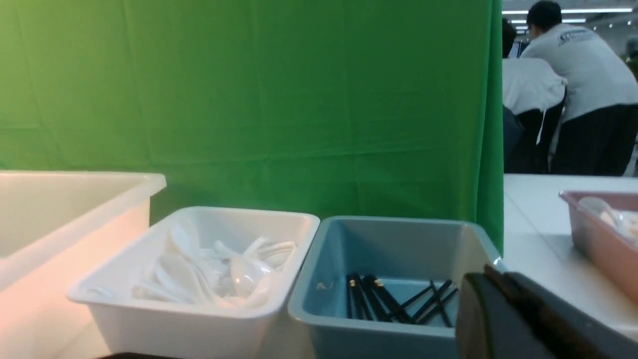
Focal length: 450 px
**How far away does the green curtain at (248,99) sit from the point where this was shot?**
26.1 in

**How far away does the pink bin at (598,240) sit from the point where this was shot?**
29.5 in

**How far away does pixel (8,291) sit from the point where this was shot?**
16.5 in

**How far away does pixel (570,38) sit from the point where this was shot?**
75.7 in

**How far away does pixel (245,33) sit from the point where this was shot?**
24.9 in

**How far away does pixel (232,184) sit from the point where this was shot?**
28.0 in

